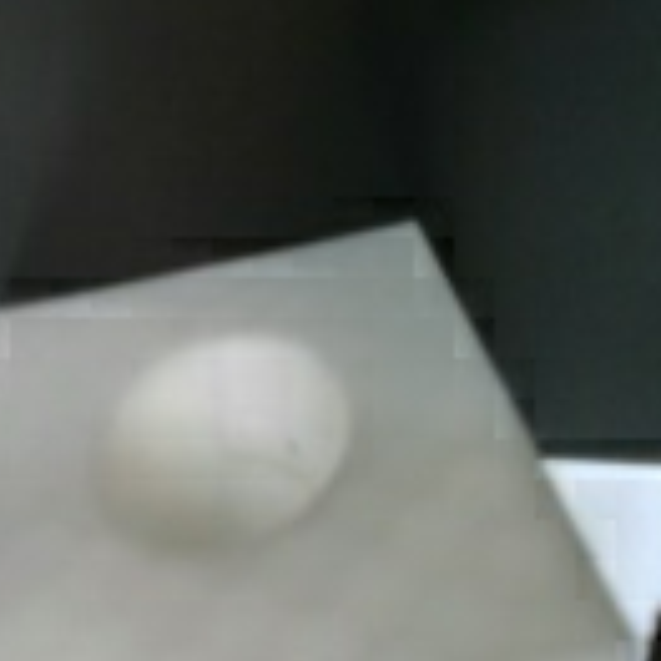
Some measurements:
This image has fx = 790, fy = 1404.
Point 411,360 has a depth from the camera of 3.3 in.
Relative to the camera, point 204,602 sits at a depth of 2.5 in.
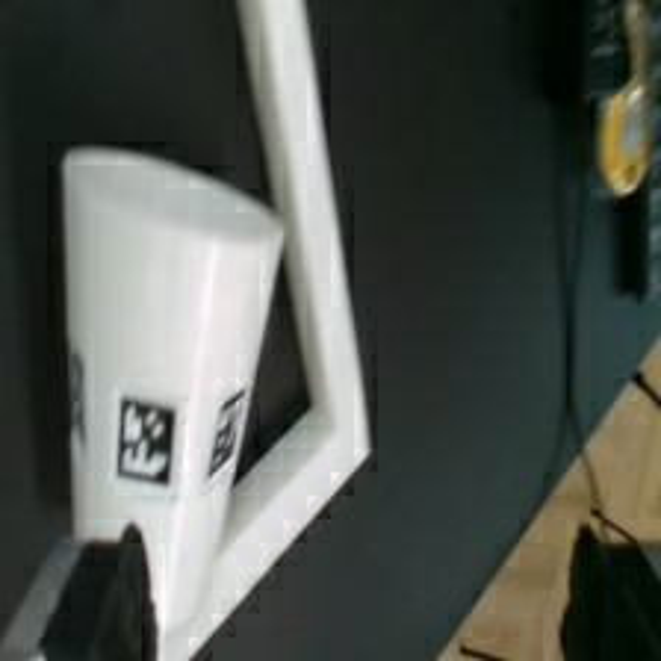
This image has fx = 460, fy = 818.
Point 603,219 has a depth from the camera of 17.5 in.
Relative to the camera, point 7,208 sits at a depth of 8.1 in.
